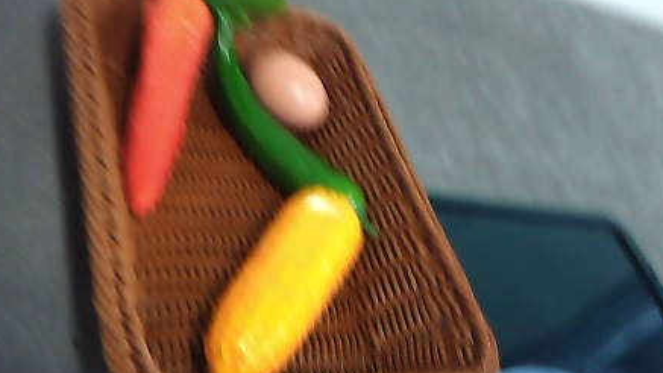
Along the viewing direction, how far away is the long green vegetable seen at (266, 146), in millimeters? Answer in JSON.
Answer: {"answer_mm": 423}
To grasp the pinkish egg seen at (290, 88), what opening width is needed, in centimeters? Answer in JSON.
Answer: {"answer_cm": 4.1}
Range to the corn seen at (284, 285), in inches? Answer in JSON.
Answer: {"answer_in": 13.1}
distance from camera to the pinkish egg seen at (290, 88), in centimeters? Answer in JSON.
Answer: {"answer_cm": 44.7}
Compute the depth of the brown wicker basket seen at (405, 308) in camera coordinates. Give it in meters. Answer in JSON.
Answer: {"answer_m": 0.385}
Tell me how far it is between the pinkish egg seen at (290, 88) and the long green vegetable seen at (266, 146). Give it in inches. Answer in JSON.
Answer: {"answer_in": 2.0}
